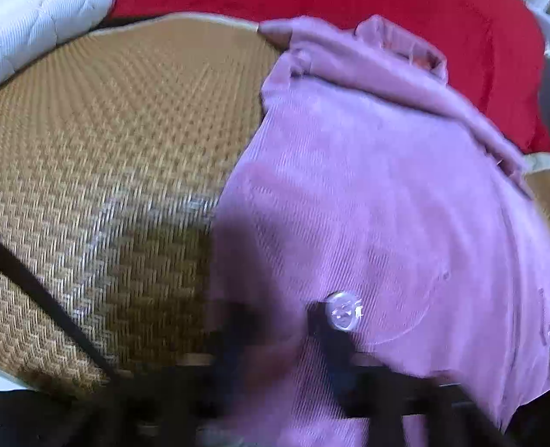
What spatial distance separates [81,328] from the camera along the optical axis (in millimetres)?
96

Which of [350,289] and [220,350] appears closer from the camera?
[220,350]

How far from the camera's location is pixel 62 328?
3.52 inches

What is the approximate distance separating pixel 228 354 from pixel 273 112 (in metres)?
0.173

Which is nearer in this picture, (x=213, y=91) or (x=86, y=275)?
(x=86, y=275)

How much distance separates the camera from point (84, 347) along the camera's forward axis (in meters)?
0.091

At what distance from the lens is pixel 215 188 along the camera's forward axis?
15.4cm

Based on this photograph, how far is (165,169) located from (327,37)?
26.5cm

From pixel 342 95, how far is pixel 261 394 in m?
0.254

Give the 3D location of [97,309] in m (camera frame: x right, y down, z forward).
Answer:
(-0.086, 0.040, 0.102)

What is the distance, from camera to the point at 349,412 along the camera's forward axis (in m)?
0.069

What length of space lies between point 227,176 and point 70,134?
132 mm

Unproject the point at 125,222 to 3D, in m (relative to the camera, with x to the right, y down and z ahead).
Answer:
(-0.082, -0.002, 0.129)

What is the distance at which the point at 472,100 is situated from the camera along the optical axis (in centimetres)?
46.0

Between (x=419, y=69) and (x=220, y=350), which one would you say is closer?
(x=220, y=350)

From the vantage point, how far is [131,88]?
188 mm

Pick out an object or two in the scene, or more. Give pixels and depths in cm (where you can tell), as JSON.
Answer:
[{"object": "white cushion", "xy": [6, 44]}, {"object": "jacket", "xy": [365, 203]}, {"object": "button", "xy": [342, 311], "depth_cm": 11.3}]

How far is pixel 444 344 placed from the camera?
132 millimetres
